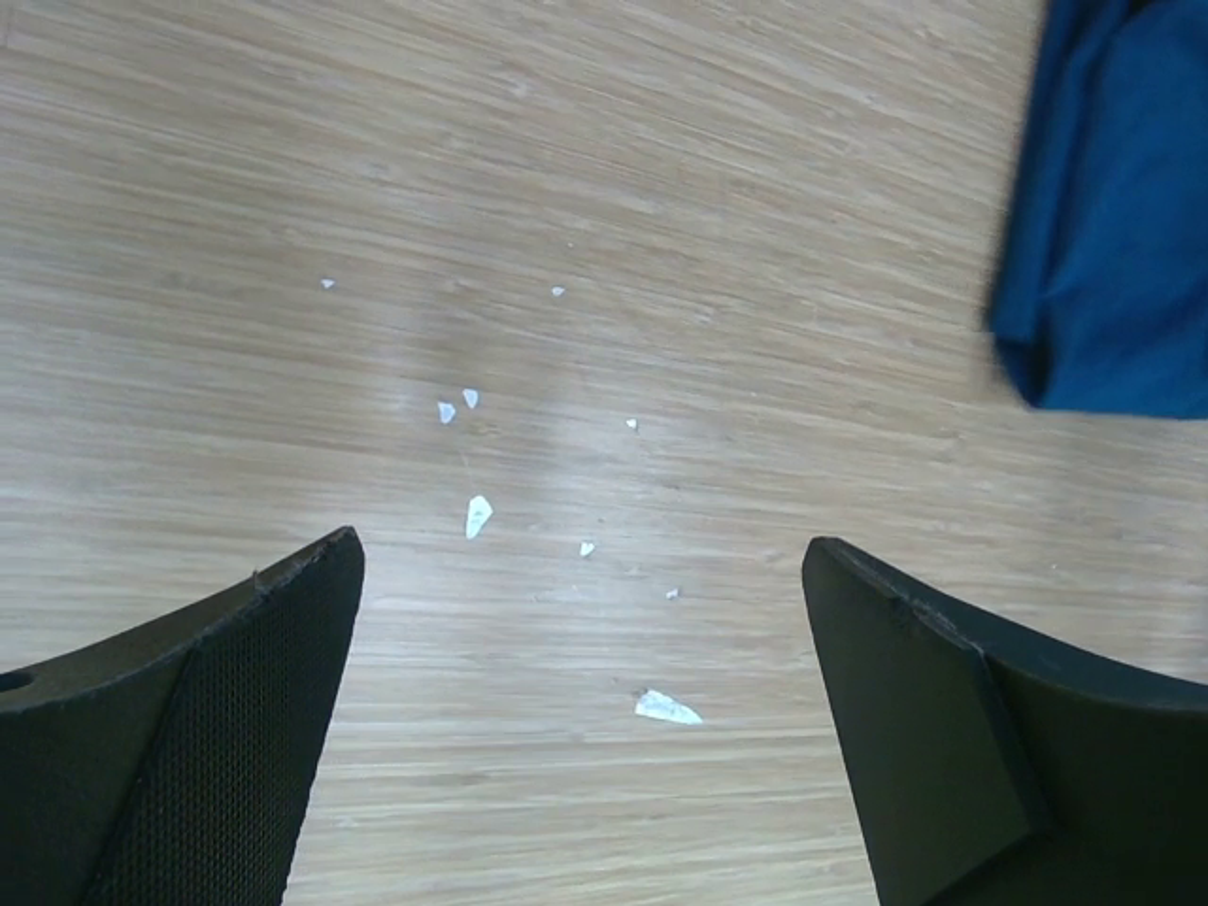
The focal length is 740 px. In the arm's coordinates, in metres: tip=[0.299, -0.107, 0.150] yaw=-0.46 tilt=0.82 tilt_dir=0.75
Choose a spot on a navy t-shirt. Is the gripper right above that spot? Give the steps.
Navy t-shirt: at (1118, 248)
Where the gripper would land: (459, 463)
Offset right in the image ≈ 0.318 m
Offset up in the image ≈ 0.095 m
Image right, in the arm's axes = (cos(yaw), sin(yaw)) = (cos(-0.46), sin(-0.46)) = (0.896, -0.444)
Image up, in the arm's axes = (-sin(yaw), cos(yaw)) = (0.444, 0.896)
Move = offset right × image right + offset up × image up = 0.318 × (0.896, -0.444) + 0.095 × (0.444, 0.896) = (0.327, -0.056) m
New position = tip + move = (0.299, -0.107) + (0.327, -0.056) = (0.626, -0.163) m
Length of the move = √(0.327² + (-0.056)²) = 0.332 m
Lined up (within 0.02 m)? 0.332 ≥ 0.02, so no
